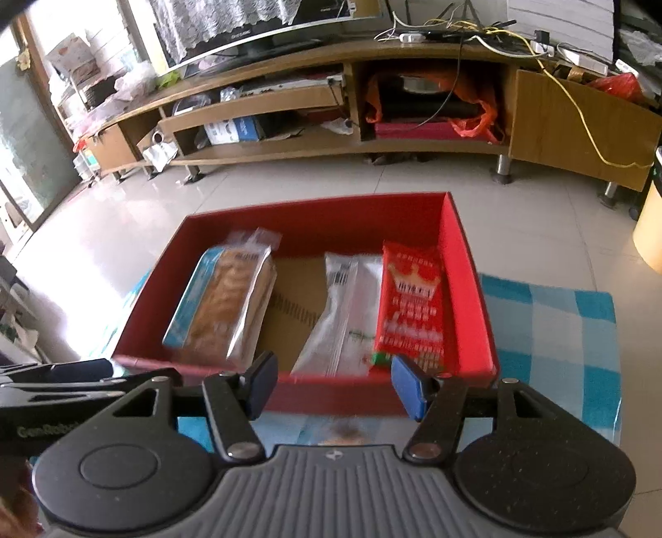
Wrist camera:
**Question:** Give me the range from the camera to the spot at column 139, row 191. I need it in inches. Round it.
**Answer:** 48 inches, roughly.

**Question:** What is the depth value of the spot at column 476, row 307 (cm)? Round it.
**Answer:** I'd estimate 19 centimetres.

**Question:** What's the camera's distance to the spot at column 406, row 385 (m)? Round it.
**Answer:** I'd estimate 0.11 metres.

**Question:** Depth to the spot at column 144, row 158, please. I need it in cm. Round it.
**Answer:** The depth is 116 centimetres.

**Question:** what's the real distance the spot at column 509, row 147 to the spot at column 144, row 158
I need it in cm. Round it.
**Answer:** It's about 145 centimetres.

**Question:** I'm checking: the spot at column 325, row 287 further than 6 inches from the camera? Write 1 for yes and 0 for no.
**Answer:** 1

